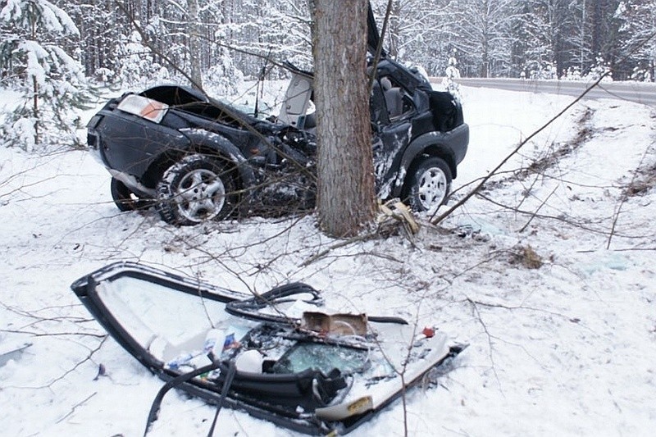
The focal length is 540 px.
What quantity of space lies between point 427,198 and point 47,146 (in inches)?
332

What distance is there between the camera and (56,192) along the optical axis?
8211mm

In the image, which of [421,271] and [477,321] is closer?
[477,321]

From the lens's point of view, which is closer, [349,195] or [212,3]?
[349,195]

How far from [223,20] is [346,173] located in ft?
88.5

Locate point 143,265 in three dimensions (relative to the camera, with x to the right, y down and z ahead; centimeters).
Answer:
(-120, 30, 352)

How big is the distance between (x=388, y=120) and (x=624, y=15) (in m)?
34.0

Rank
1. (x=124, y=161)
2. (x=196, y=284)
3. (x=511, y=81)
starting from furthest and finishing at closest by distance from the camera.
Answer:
1. (x=511, y=81)
2. (x=124, y=161)
3. (x=196, y=284)

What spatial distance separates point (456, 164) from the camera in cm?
727

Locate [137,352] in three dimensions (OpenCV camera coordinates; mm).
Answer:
(-1029, 726, 2934)

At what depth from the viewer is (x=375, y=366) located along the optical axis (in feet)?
9.27

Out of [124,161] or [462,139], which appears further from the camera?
[462,139]

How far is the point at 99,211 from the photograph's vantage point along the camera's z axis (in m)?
6.92

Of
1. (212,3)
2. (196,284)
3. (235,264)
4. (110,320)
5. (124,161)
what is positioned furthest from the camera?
(212,3)

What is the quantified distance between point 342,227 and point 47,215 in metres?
4.10

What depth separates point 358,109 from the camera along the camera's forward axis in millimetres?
5004

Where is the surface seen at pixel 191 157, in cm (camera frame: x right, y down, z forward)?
(-141, -63, 562)

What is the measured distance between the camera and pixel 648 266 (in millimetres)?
3998

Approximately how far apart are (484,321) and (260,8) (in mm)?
27076

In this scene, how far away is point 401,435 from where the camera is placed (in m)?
2.33

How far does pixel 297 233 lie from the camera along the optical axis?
5.29 meters

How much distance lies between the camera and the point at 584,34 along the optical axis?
4041cm

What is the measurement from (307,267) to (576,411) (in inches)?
97.0
